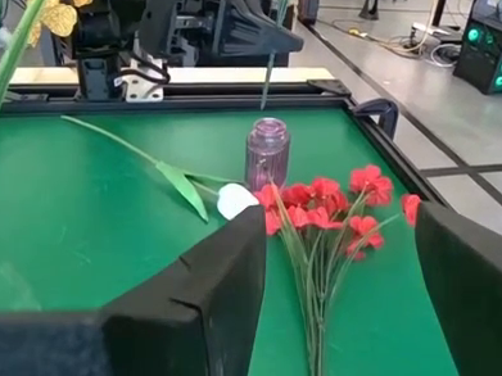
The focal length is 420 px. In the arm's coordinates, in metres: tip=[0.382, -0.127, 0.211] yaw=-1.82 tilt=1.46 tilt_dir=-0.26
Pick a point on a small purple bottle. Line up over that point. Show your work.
Small purple bottle: at (268, 154)
Going straight down, the gripper lands: below the picture
Gap right in the picture ≈ -0.022 m
Gap up in the picture ≈ 0.288 m
Picture right, in the arm's axes = (cos(yaw), sin(yaw)) = (cos(-1.82), sin(-1.82)) = (-0.247, -0.969)
Picture up, in the arm's axes = (-sin(yaw), cos(yaw)) = (0.969, -0.247)
Move = gap right * picture right + gap up * picture up = -0.022 * (-0.247, -0.969) + 0.288 * (0.969, -0.247) = (0.285, -0.050) m
New position = tip + move = (0.382, -0.127) + (0.285, -0.050) = (0.667, -0.177) m
Length of the move = sqrt(0.285^2 + (-0.050)^2) = 0.289 m
Lined up already (within 0.02 m)? 0.289 >= 0.02, so no
